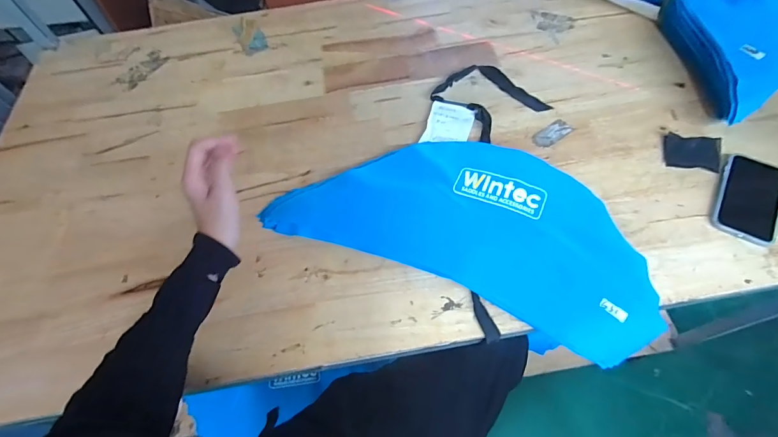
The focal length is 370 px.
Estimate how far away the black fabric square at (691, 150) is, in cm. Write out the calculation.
Opposite edges: (662, 148), (720, 155)
Physical size ≈ 9.3 cm
Size in the image = √((720 - 662)² + (155 - 148)²) = 58 px
Depth = focal length × physical size / size in the image = 370 × 9.3 / 58 = 59.3 cm
